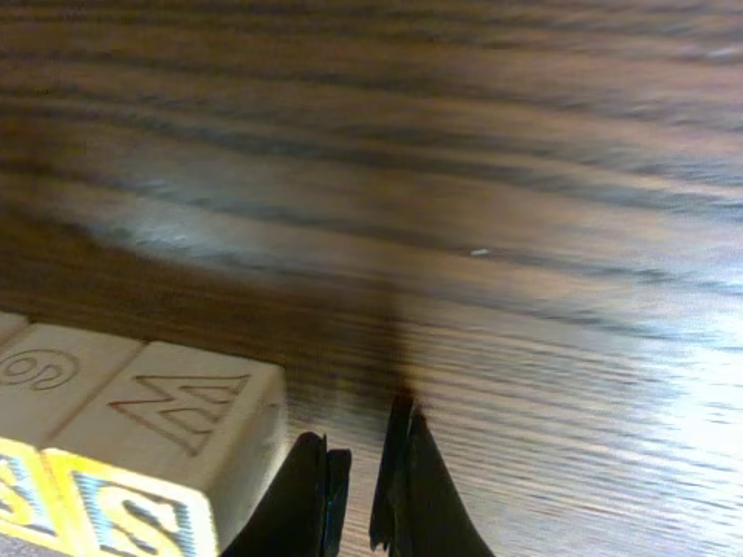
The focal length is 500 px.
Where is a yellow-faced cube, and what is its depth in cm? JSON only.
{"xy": [164, 457], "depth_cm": 7.9}
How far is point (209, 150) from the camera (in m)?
0.081
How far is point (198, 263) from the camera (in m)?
0.092
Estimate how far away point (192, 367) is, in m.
0.097
